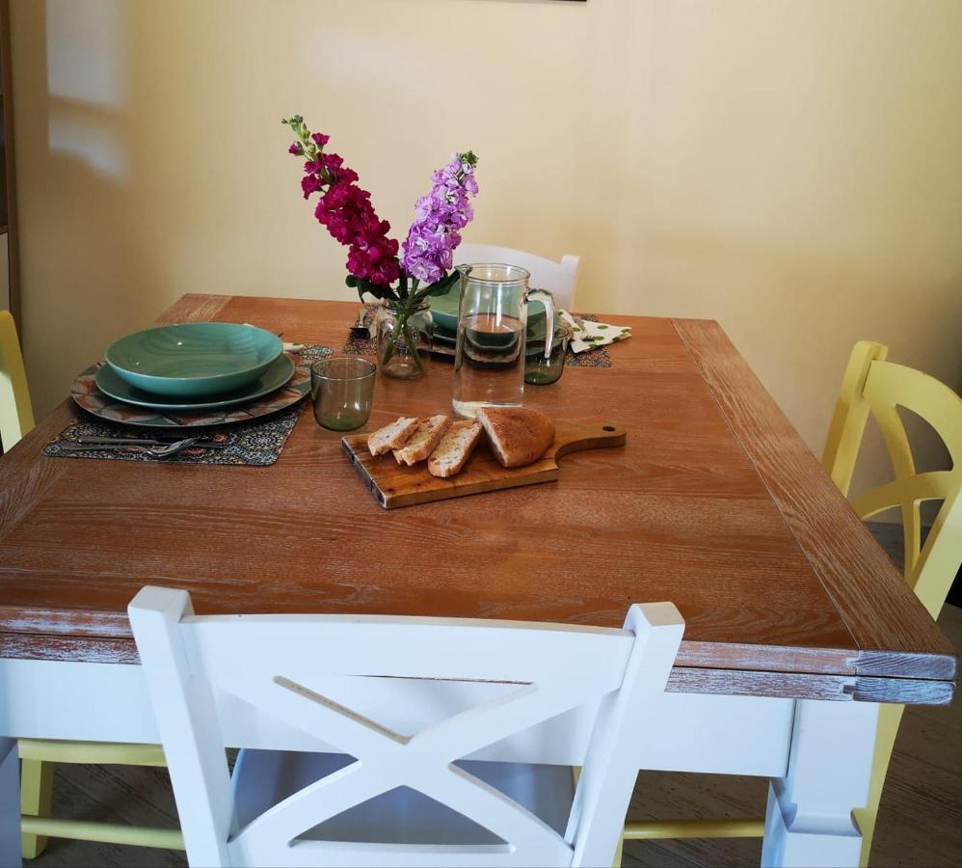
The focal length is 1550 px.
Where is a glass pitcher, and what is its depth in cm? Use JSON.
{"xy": [494, 337], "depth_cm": 207.9}
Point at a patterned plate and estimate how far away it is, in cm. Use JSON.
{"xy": [186, 419], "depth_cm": 205.5}
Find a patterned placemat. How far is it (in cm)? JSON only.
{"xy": [233, 438], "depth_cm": 203.6}
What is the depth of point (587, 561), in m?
1.756
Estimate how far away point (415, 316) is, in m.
2.320
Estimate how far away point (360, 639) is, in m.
1.429
